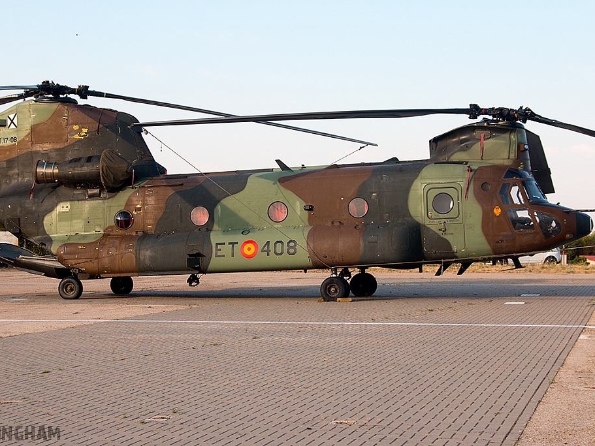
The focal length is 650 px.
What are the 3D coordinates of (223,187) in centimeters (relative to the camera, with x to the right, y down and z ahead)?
(-209, -100, 1839)

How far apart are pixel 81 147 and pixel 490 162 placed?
38.4ft

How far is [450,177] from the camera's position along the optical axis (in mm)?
16633

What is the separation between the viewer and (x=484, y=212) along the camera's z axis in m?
16.2

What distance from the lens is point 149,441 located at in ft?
17.4

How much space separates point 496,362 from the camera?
8484mm

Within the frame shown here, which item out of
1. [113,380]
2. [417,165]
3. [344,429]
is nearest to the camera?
[344,429]

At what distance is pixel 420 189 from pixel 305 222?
10.3 feet

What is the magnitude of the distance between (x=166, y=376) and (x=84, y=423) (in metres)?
2.08

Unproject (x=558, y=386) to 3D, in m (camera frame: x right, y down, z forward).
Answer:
(2.81, 1.76, 7.07)

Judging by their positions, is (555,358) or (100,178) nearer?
(555,358)

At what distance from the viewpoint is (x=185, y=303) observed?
58.0 ft

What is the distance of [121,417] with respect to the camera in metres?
6.05

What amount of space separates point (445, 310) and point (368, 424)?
940 centimetres

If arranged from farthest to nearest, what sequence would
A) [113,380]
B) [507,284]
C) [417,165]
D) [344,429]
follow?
[507,284]
[417,165]
[113,380]
[344,429]

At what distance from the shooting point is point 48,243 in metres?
19.3

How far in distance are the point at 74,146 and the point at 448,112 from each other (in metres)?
11.0

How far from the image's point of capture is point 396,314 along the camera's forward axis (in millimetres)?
14063

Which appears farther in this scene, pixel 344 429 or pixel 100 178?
pixel 100 178

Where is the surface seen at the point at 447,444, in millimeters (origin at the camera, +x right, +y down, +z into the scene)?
(1181, 1741, 5143)

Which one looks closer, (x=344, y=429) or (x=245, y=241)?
(x=344, y=429)

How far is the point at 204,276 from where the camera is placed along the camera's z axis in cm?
3361

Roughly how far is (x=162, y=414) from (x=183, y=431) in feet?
2.09
